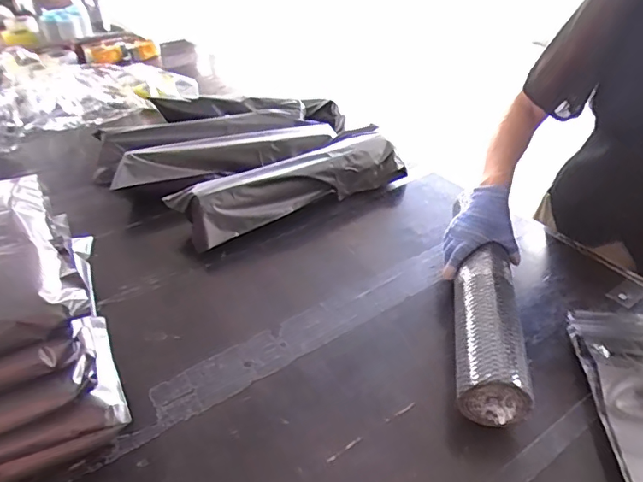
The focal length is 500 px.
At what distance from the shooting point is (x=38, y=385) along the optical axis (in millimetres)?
595

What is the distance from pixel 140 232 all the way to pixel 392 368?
68.0cm

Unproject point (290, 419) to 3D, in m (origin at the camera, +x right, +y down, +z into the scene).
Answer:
(-0.044, 0.252, 0.702)

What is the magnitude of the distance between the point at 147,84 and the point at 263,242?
0.926 metres

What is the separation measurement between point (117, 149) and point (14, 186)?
47.0cm

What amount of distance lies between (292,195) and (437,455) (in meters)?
0.622

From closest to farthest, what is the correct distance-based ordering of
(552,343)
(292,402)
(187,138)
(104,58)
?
1. (292,402)
2. (552,343)
3. (187,138)
4. (104,58)

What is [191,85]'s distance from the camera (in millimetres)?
1506

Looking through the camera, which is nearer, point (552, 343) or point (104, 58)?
point (552, 343)

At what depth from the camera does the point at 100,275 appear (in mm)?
983

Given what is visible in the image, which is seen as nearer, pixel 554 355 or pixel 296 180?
pixel 554 355

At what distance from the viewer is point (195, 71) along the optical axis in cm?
214.5

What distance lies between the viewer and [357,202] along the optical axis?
118.4cm

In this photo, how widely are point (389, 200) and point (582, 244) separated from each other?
0.430 meters

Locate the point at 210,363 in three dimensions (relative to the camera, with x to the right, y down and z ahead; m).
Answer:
(-0.176, 0.195, 0.789)

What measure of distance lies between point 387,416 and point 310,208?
0.526 m

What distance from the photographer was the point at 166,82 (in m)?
1.522

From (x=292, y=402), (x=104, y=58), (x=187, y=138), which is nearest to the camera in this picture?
(x=292, y=402)

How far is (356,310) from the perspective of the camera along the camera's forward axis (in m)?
0.888

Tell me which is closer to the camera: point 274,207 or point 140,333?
point 140,333

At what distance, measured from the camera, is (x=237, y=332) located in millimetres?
839

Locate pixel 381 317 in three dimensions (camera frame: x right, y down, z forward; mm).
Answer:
(106, 135, 876)

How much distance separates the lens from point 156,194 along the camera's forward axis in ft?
3.892
